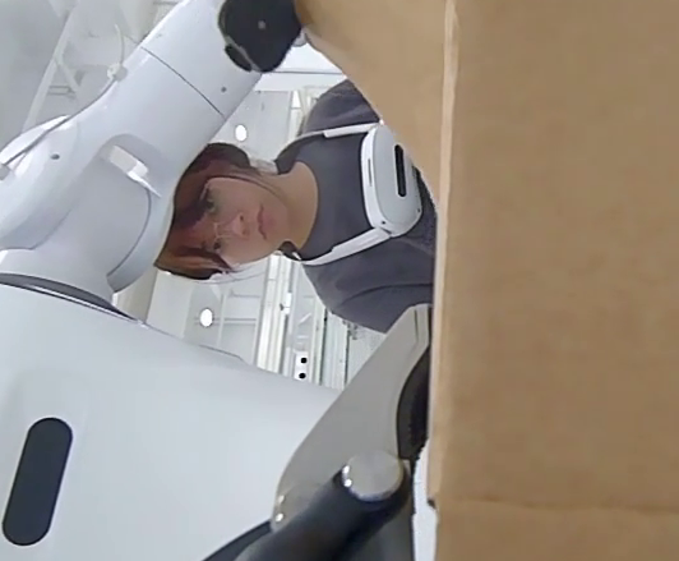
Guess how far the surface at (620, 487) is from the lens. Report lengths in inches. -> 2.2 inches.
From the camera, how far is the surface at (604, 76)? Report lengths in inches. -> 3.3 inches.
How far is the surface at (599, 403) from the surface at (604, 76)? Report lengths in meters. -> 0.050 meters.
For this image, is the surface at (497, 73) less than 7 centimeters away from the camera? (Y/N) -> N.
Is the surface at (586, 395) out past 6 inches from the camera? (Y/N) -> N.
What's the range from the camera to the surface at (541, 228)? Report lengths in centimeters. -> 7.4 centimeters.
